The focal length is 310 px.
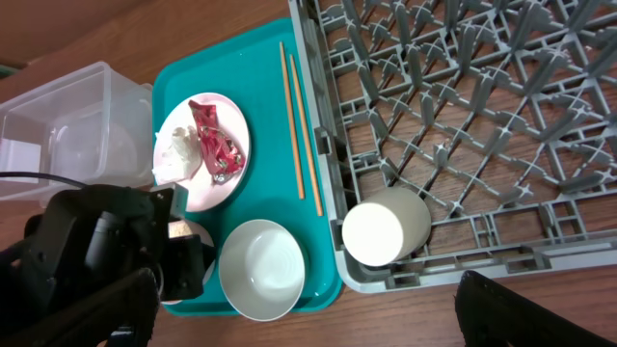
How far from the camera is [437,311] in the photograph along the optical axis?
1.112 ft

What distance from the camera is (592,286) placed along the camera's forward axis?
29.1 centimetres

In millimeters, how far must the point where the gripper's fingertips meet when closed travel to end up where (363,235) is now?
189

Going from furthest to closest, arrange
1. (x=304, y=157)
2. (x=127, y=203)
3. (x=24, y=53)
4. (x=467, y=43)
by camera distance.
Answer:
(x=24, y=53), (x=304, y=157), (x=467, y=43), (x=127, y=203)

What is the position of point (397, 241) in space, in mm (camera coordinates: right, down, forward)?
(77, 58, 263)

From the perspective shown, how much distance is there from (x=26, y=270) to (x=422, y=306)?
1.194ft

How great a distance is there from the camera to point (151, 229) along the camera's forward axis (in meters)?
0.295

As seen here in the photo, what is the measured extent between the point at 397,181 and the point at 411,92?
0.110 m

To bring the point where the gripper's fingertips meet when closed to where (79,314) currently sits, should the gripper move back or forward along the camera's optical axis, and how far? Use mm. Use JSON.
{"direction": "back", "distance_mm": 30}

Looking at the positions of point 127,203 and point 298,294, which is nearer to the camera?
point 127,203

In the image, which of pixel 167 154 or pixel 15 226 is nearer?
pixel 167 154

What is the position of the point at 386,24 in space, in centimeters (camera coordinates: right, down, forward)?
(10.2, -18.8, 39.6)

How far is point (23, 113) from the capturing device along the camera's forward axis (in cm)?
59.8

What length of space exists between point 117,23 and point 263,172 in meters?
0.505

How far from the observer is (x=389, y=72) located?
390mm

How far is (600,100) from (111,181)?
623 mm

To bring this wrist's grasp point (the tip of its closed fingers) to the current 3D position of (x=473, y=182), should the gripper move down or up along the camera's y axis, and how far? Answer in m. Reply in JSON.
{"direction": "up", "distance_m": 0.024}

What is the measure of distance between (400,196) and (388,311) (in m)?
0.148

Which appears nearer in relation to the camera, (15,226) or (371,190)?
(371,190)

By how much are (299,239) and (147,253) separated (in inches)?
7.29

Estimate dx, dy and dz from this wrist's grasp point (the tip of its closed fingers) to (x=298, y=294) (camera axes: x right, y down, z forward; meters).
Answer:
(-0.008, 0.104, 0.260)

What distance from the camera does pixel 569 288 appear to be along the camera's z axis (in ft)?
0.975

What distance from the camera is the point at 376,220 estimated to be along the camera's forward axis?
27.1cm

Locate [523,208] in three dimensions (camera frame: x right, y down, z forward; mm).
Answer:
(215, 36, 307)

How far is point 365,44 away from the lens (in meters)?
0.415

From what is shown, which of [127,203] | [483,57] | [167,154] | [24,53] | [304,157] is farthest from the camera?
[24,53]

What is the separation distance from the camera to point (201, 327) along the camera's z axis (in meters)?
0.455
